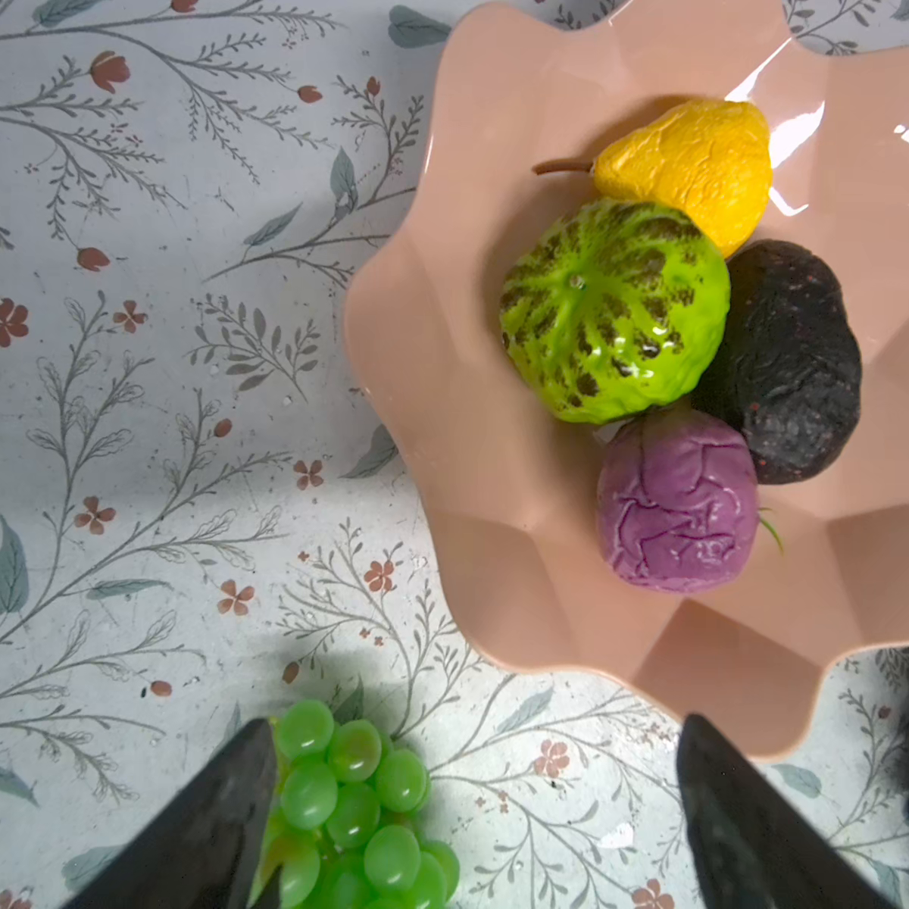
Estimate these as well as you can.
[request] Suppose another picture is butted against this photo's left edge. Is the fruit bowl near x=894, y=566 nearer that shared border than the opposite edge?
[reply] no
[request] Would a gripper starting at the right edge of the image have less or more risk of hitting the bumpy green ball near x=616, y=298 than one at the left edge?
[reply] more
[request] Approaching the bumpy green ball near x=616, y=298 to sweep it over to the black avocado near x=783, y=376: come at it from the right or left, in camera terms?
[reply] left
